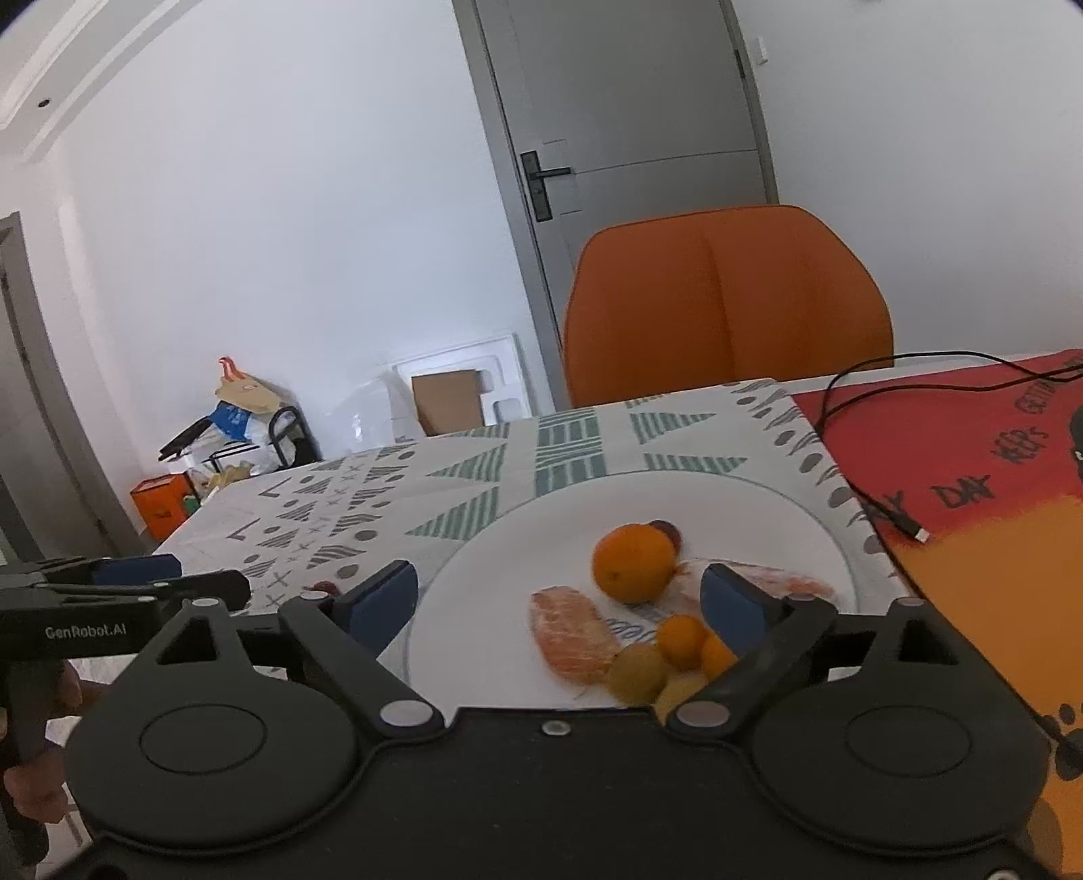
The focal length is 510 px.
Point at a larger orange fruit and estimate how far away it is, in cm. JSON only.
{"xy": [633, 563], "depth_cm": 23.8}
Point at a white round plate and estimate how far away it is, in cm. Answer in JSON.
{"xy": [472, 652], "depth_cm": 22.9}
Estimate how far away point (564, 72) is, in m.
1.266
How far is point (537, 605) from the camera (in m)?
0.240
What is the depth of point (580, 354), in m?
0.653
